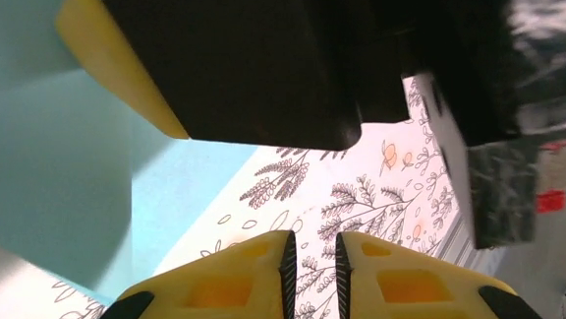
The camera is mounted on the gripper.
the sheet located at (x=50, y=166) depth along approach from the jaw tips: 1.0 cm
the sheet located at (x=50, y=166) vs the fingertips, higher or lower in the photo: higher
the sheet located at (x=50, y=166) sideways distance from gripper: 6.7 cm left
